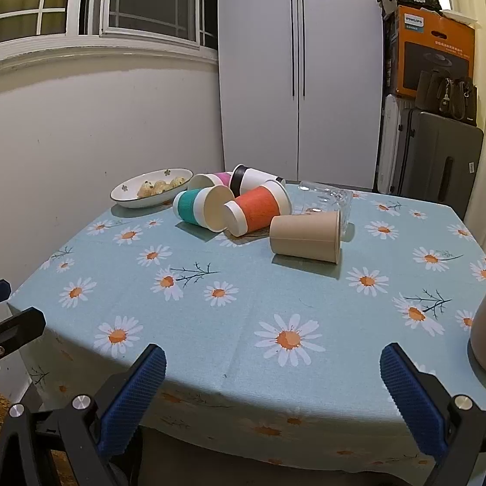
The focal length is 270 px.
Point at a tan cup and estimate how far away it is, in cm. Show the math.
Location: (311, 235)
Edge pixels: (269, 237), (340, 237)
Size in the image = 340 - 269 = 71 px
Physical size: about 8.8 cm
Distance = focal length * physical size / size in the image = 270 * 8.8 / 71 = 33.5 cm
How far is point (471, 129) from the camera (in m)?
0.786
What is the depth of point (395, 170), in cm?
122.1
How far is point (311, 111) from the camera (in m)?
1.363
